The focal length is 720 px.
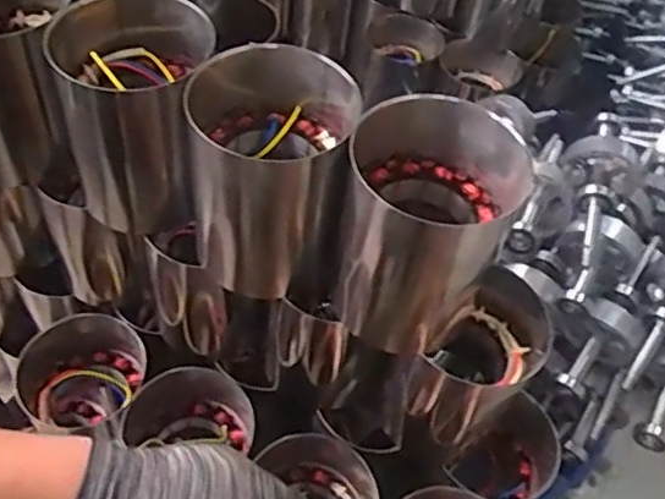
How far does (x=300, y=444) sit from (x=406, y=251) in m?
0.328

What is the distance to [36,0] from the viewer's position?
606 mm

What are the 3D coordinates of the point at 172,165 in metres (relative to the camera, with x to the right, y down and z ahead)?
(-0.132, -0.070, 0.593)

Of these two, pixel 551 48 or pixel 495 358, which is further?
pixel 551 48

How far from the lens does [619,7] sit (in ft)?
4.227

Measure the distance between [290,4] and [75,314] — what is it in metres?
0.704

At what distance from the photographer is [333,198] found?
0.515 m

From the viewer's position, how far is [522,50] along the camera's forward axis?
1125mm

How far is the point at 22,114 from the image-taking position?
0.594m

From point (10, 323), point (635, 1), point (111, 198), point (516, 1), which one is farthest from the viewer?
point (635, 1)

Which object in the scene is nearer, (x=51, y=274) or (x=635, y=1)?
(x=51, y=274)

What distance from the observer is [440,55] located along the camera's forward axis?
1076mm

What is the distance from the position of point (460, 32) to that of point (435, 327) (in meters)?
0.633

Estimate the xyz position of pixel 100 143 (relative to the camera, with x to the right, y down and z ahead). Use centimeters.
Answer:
(-18.3, -8.4, 56.1)

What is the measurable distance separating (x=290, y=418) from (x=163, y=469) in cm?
30.0

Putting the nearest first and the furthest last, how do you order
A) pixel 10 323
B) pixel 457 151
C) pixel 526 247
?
pixel 457 151, pixel 526 247, pixel 10 323

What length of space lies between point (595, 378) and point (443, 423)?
8.10 inches

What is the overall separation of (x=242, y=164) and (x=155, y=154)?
0.107 meters

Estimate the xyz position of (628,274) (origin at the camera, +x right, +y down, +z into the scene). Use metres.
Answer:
(0.307, 0.025, 0.760)

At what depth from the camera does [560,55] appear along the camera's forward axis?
114.5cm

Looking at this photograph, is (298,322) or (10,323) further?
(10,323)

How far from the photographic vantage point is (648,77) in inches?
43.40

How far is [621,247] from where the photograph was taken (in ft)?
2.456
